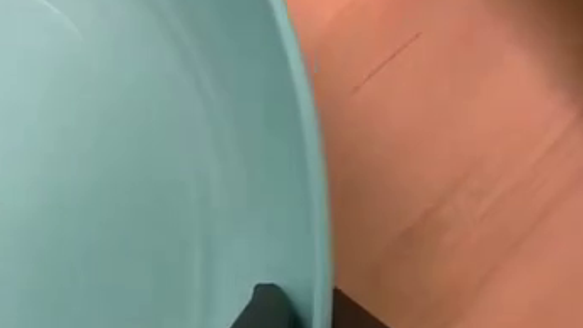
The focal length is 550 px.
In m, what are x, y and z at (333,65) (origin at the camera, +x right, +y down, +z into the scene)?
(0.011, -0.025, 0.147)

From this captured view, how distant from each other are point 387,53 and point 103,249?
8.7cm

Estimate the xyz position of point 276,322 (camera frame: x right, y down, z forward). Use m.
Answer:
(-0.002, 0.025, 0.084)

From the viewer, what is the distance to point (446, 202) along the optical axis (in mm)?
143

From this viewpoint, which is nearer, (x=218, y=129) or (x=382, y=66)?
(x=218, y=129)

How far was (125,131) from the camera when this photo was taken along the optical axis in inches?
5.08

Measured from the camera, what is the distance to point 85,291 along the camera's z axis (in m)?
0.129

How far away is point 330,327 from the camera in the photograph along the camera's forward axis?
0.085 metres

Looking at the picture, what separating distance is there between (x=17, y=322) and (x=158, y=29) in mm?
79

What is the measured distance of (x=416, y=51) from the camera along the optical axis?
145 millimetres

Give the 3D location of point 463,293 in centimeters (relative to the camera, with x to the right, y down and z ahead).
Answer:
(4.5, 3.4, 14.2)

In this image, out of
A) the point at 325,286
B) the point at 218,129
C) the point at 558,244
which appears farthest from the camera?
the point at 558,244

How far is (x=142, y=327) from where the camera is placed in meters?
0.127

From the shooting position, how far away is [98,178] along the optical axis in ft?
0.425

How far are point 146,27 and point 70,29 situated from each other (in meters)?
0.021

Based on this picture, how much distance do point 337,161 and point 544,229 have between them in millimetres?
55

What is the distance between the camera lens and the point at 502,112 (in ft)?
0.466

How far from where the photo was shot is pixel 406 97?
0.145 m

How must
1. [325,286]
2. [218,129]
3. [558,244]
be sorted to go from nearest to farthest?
[325,286] < [218,129] < [558,244]

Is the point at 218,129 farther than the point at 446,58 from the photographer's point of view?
No

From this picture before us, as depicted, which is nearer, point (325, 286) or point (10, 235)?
point (325, 286)

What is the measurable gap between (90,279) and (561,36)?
0.129 metres

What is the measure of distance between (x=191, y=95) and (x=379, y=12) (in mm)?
55
